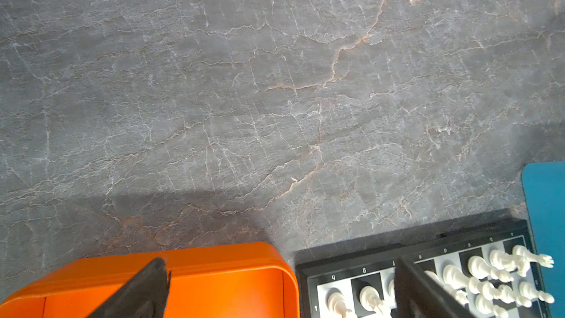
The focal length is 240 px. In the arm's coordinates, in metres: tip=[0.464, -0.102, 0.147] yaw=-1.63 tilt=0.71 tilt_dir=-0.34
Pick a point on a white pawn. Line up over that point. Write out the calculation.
White pawn: pixel (527, 290)
Going straight down, the gripper lands at: (245, 221)
Error right in the picture ≈ 0.299 m
Error up in the picture ≈ -0.072 m
Picture right, in the arm's axes = (cos(yaw), sin(yaw)) = (cos(-1.63), sin(-1.63)) = (-0.059, -0.998)
Picture up, in the arm's axes = (-sin(yaw), cos(yaw)) = (0.998, -0.059)
Move = error right · picture right + error up · picture up = 0.299 · (-0.059, -0.998) + (-0.072) · (0.998, -0.059) = (-0.089, -0.294) m
New position = tip + move = (0.464, -0.102) + (-0.089, -0.294) = (0.375, -0.396) m
Distance to move = √((-0.089)² + (-0.294)²) = 0.307 m
Already lined up (within 0.02 m)? 0.307 ≥ 0.02, so no
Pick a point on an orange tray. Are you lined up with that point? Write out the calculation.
Orange tray: pixel (234, 290)
Going straight down, the gripper lands at: (245, 221)
Error right in the picture ≈ -0.008 m
Error up in the picture ≈ -0.053 m
Picture right, in the arm's axes = (cos(yaw), sin(yaw)) = (cos(-1.63), sin(-1.63)) = (-0.059, -0.998)
Picture up, in the arm's axes = (-sin(yaw), cos(yaw)) = (0.998, -0.059)
Move = error right · picture right + error up · picture up = -0.008 · (-0.059, -0.998) + (-0.053) · (0.998, -0.059) = (-0.052, 0.011) m
New position = tip + move = (0.464, -0.102) + (-0.052, 0.011) = (0.412, -0.091) m
Distance to move = √((-0.052)² + 0.011²) = 0.053 m
Lined up (within 0.02 m)? 0.053 ≥ 0.02, so no
